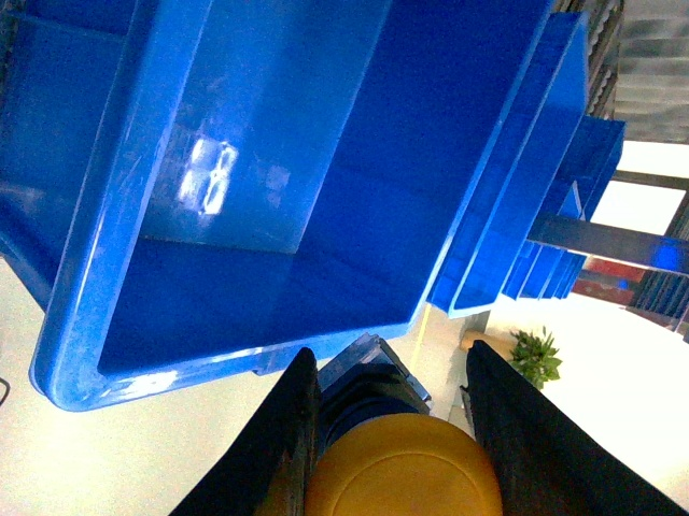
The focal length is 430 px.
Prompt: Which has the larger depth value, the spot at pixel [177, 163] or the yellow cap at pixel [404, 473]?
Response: the spot at pixel [177, 163]

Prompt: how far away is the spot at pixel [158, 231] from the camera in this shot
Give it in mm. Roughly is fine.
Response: 361 mm

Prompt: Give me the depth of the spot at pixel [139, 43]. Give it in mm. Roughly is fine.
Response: 129 mm

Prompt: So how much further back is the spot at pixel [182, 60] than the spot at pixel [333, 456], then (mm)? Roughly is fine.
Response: 60 mm

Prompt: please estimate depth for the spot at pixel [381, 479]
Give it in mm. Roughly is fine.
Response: 73 mm

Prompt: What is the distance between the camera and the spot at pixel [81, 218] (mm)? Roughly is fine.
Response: 141 mm

